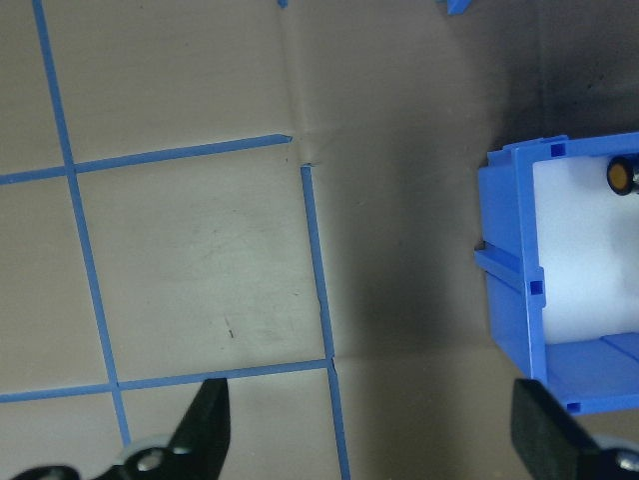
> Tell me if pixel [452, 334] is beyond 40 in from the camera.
No.
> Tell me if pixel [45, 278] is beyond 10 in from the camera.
Yes.
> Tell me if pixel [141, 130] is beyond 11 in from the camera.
Yes.
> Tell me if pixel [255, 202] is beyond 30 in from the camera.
No.
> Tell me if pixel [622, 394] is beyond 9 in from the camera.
Yes.
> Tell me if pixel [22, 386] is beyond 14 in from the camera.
Yes.
